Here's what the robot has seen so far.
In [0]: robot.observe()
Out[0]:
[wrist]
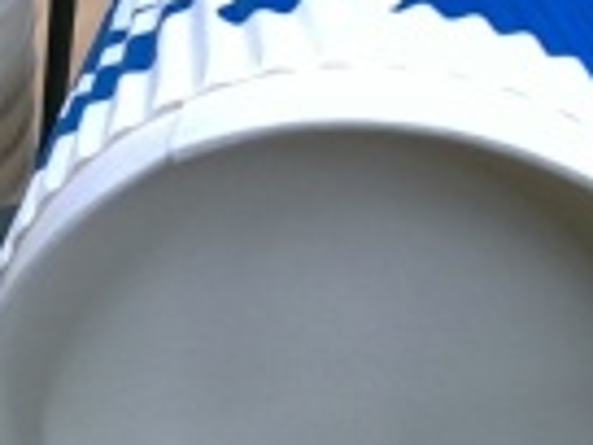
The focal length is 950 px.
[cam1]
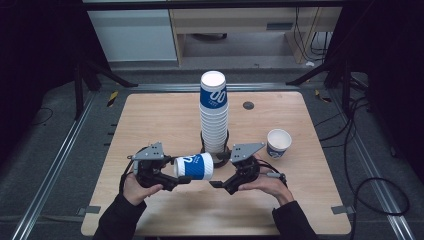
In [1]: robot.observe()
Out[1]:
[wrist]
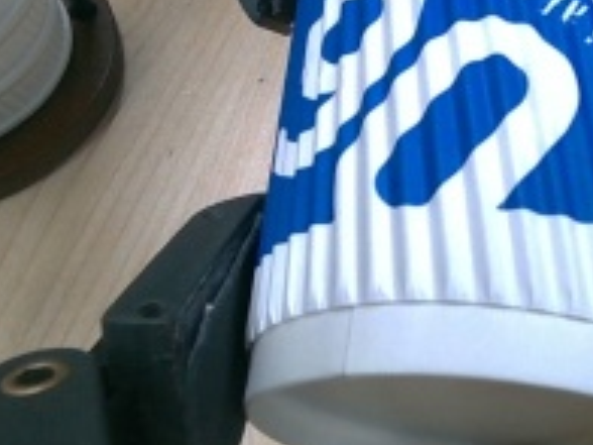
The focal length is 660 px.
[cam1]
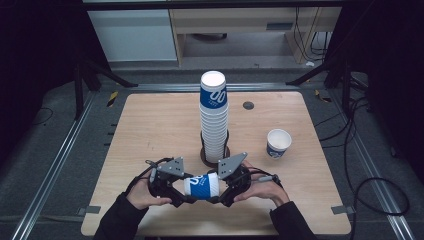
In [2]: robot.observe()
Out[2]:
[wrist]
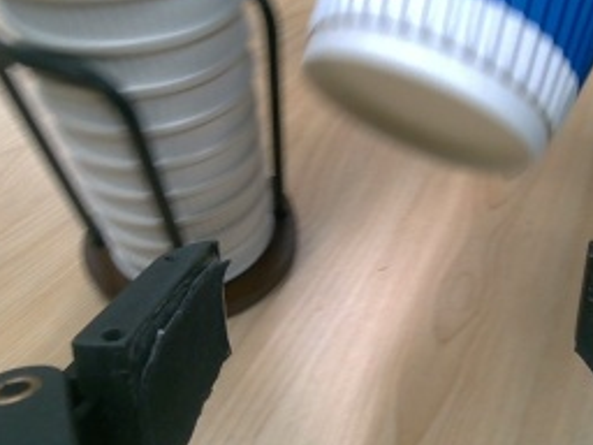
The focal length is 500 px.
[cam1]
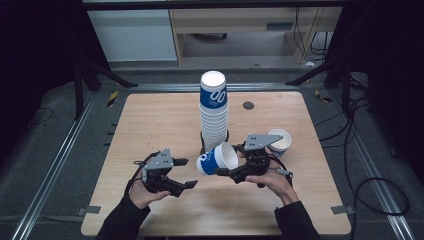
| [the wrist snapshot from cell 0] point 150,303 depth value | 6.7 cm |
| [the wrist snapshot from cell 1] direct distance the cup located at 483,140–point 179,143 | 17.1 cm |
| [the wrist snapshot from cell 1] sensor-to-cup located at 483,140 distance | 6.0 cm |
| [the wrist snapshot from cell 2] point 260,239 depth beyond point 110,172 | 5.5 cm |
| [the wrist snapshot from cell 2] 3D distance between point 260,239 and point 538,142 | 16.7 cm |
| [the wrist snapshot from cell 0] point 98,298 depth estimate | 6.7 cm |
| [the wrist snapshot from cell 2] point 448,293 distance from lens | 24.6 cm |
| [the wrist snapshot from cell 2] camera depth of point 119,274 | 24.7 cm |
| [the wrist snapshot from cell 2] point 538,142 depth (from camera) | 9.1 cm |
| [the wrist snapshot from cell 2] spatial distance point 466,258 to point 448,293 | 2.6 cm |
